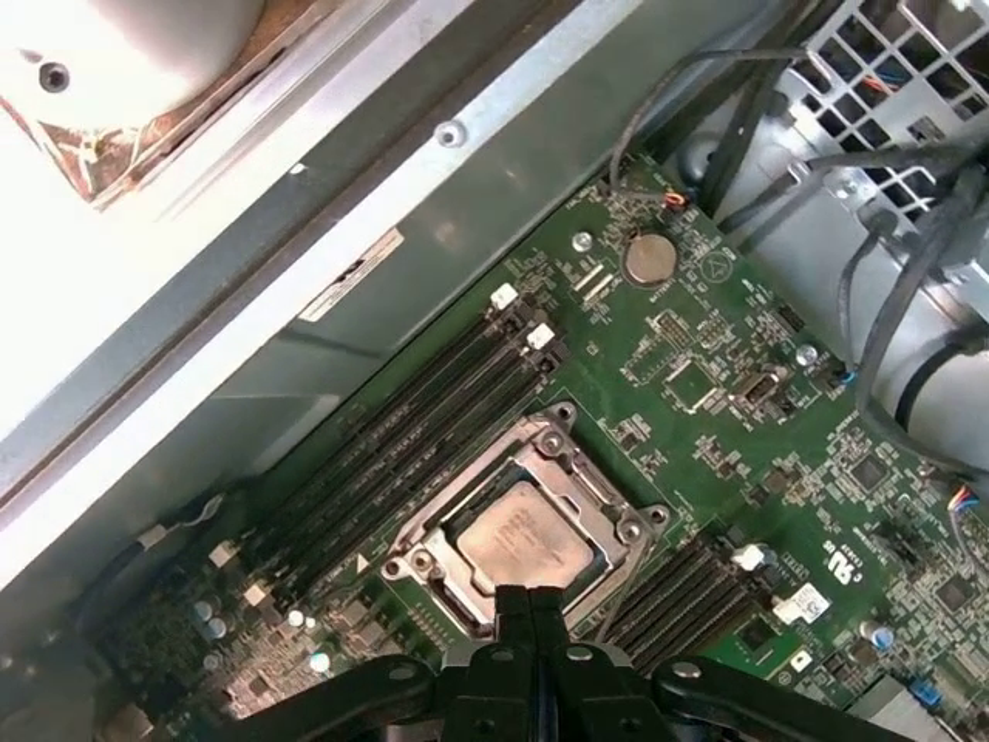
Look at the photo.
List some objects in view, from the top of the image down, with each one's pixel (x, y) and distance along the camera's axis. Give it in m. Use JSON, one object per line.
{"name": "black cable", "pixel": [730, 56], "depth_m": 0.218}
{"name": "white metal cylinder", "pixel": [68, 64], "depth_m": 0.248}
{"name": "black cable", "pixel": [948, 156], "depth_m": 0.200}
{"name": "black cable", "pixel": [725, 163], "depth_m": 0.255}
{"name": "black cable", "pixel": [883, 226], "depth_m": 0.257}
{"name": "black cable", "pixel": [938, 234], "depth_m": 0.177}
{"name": "black cable", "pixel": [968, 342], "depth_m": 0.249}
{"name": "black RAM slot", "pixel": [510, 390], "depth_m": 0.245}
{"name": "black RAM slot", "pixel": [350, 495], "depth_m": 0.250}
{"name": "black cable", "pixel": [201, 510], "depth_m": 0.227}
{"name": "silver CPU processor", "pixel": [529, 510], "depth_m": 0.240}
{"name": "green motherboard", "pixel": [793, 546], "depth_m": 0.245}

